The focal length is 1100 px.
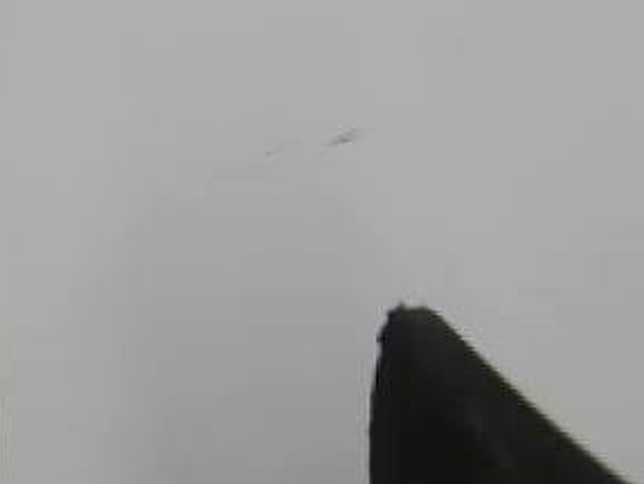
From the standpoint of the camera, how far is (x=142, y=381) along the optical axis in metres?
0.341

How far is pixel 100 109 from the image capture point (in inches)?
15.24

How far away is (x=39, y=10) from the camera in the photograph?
0.406m

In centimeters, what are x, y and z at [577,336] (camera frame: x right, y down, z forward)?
(7.9, 2.9, 36.1)

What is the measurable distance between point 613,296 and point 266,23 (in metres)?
0.157

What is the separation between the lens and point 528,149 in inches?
15.52

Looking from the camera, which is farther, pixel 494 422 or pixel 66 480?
pixel 66 480

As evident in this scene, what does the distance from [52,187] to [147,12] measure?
84mm

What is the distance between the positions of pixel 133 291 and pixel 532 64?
0.171 metres

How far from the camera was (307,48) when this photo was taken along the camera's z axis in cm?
41.0

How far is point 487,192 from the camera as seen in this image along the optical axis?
0.385 m

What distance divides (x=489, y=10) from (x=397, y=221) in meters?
0.102

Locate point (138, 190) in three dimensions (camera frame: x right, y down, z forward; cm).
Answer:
(-6.3, -1.8, 37.3)

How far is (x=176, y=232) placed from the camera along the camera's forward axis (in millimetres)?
366

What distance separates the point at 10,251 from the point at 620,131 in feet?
0.704

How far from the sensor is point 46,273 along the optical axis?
355mm

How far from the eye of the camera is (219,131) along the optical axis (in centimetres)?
38.8

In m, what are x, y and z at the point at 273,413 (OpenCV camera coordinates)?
(-0.015, 0.052, 0.339)

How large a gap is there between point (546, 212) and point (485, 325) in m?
0.048
